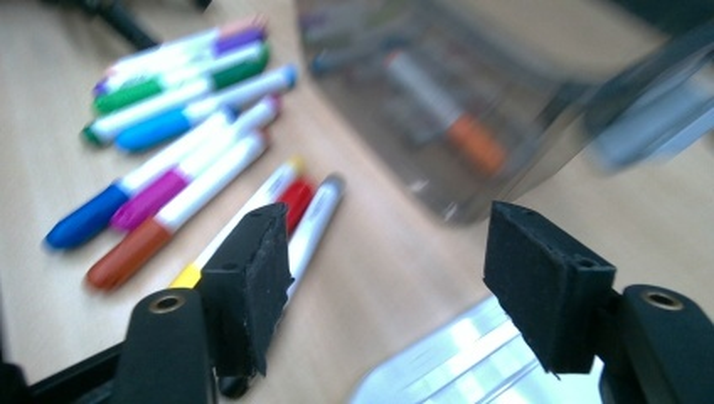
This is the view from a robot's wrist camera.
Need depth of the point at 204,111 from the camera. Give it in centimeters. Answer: 25.4 centimeters.
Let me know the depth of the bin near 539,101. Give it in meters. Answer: 0.131 meters.
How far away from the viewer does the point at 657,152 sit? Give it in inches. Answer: 5.5 inches.
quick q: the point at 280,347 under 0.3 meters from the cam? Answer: Yes.
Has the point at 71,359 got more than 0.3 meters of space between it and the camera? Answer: No.
